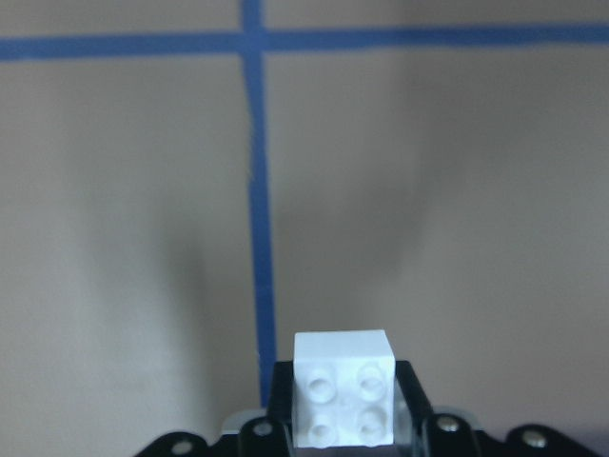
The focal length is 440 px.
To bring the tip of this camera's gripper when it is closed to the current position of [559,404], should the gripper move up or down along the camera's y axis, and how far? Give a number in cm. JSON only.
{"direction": "down", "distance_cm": 3.9}

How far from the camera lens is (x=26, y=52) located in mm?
193

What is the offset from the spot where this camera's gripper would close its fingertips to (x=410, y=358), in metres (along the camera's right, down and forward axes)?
(0.043, 0.011, 0.074)

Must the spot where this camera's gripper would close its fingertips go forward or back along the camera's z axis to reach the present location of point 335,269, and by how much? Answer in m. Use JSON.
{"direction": "forward", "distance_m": 0.061}

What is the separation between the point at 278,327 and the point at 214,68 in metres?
0.129

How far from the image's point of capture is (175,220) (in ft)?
0.699

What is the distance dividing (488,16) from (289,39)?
8.9 cm

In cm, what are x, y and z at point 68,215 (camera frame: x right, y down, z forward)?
(-11.4, -0.7, 21.0)

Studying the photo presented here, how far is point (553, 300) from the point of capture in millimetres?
229

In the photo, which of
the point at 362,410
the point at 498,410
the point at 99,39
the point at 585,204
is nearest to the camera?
the point at 362,410

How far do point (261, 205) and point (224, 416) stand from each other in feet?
0.387

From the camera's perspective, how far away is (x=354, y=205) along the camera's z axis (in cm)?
21.4

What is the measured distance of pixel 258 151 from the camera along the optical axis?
0.678 feet

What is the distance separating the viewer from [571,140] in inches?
8.30

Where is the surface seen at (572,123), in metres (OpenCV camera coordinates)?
(0.126, -0.051, 0.209)

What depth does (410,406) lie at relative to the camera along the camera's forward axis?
0.410 ft

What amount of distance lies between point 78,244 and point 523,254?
0.221 metres

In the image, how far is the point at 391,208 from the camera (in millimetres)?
215

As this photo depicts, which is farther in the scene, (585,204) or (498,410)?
(498,410)

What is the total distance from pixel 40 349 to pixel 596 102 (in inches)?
11.80

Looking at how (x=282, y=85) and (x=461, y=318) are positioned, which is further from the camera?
(x=461, y=318)

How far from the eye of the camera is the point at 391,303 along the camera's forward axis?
0.744ft

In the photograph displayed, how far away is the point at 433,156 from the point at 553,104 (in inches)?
2.38

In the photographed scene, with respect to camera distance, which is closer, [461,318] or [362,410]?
[362,410]

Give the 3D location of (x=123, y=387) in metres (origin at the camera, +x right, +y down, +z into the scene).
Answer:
(-0.097, 0.083, 0.232)

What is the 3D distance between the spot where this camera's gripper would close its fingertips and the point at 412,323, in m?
0.082

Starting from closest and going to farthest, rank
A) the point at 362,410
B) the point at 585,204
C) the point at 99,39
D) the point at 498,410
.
the point at 362,410 < the point at 99,39 < the point at 585,204 < the point at 498,410
